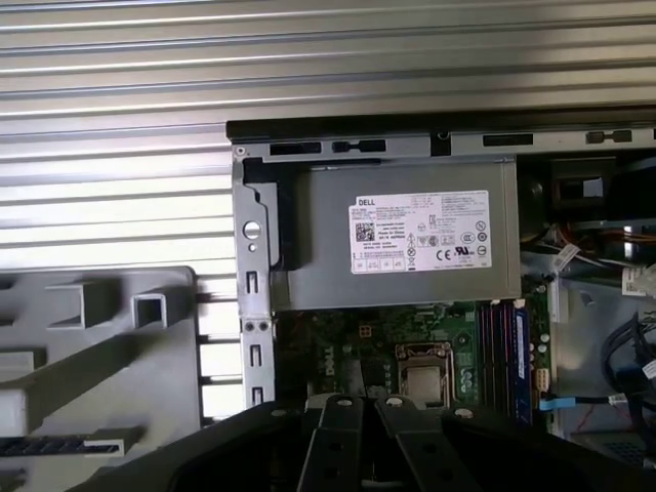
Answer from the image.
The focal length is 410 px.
Input: What is the depth value of the spot at (209, 295)?
(A) 42.8 in (B) 14.9 in (C) 25.3 in (D) 8.8 in
Output: (B) 14.9 in
Input: What is the depth value of the spot at (547, 400)?
(A) 37.5 in (B) 13.9 in (C) 8.5 in (D) 22.9 in
Output: (B) 13.9 in
Input: What is the depth value of the spot at (575, 340)?
(A) 7.1 in (B) 32.1 in (C) 15.1 in
Output: (C) 15.1 in
Input: What is the depth value of the spot at (598, 201)?
(A) 15.0 in (B) 9.1 in
Output: (B) 9.1 in
Input: What is the depth value of the spot at (291, 55)?
(A) 67.1 in (B) 31.3 in (C) 14.6 in
Output: (C) 14.6 in
Input: What is the depth value of the spot at (586, 292)?
(A) 15.1 in (B) 24.7 in
Output: (A) 15.1 in
Input: Not the pixel distance, the real one: how far is the spot at (598, 201) from the spot at (631, 294)?
(A) 6.9 in (B) 3.4 in
Output: (B) 3.4 in
